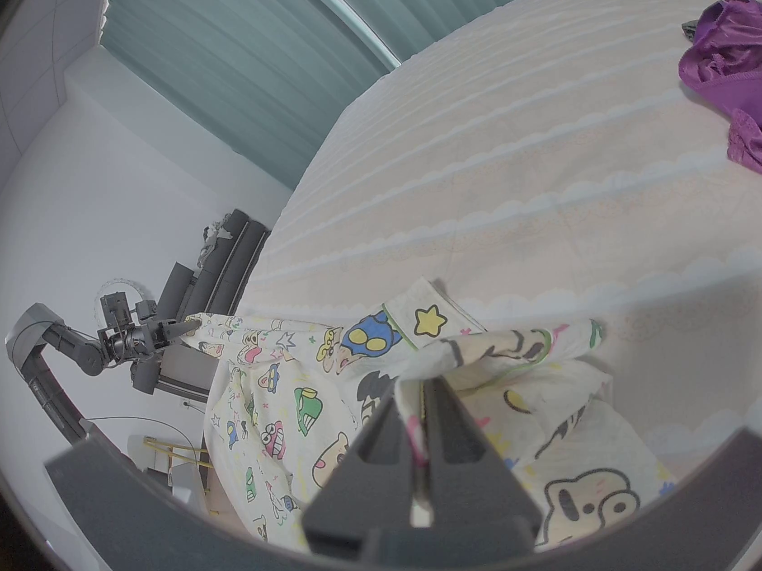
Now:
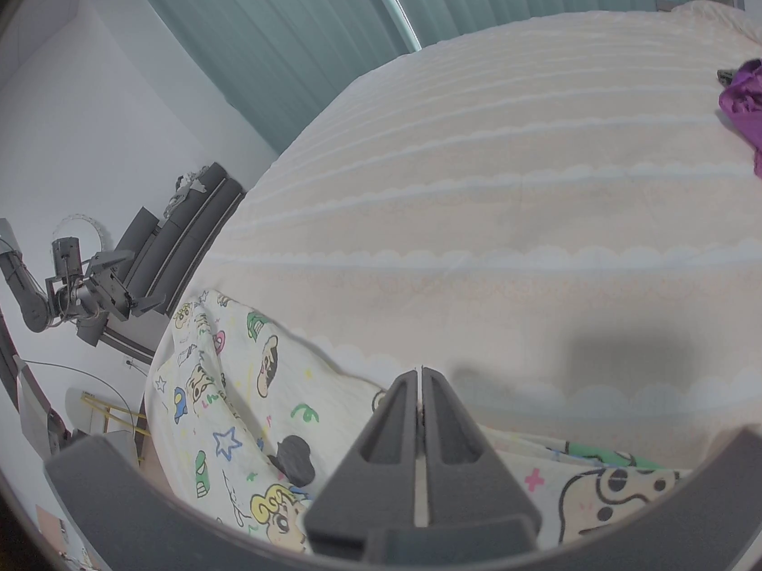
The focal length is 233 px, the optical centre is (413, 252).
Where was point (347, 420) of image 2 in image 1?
[338, 434]
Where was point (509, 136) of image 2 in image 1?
[453, 175]
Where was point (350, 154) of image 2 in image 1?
[337, 204]
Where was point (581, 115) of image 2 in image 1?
[522, 134]
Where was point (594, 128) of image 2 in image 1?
[531, 149]
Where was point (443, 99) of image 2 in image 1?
[408, 134]
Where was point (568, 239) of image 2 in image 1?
[486, 287]
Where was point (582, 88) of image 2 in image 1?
[528, 96]
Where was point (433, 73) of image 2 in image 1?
[403, 100]
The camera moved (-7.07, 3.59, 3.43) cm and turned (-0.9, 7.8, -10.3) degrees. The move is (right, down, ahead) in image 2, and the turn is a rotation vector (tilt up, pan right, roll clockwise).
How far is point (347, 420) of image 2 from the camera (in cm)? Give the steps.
Match in image 1: (338, 434)
Lens distortion: too large to triangulate
Depth by eye: about 11.4 cm
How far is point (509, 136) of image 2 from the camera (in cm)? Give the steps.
Match in image 1: (453, 175)
Lens distortion: too large to triangulate
Depth by eye: about 20.7 cm
